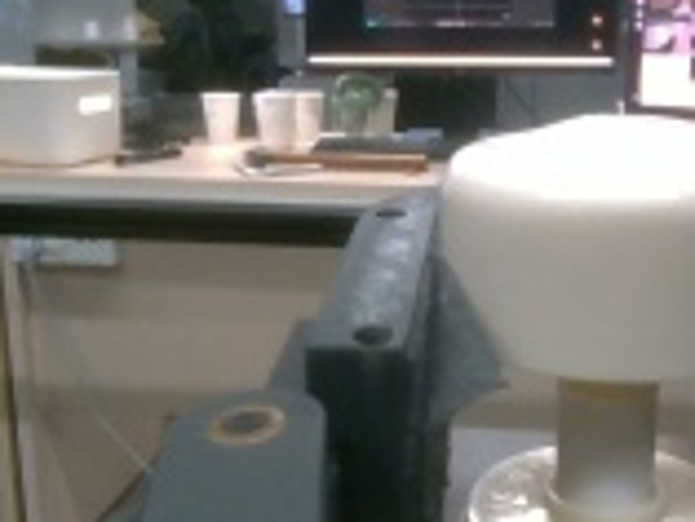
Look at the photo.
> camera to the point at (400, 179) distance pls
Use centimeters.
150.6 cm
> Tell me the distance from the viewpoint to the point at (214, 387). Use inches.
65.8 in
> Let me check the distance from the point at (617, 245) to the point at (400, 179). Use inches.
56.6 in
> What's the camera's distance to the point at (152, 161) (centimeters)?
169.4 cm
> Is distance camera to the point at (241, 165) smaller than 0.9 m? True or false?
false
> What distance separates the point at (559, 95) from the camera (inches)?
76.3 in
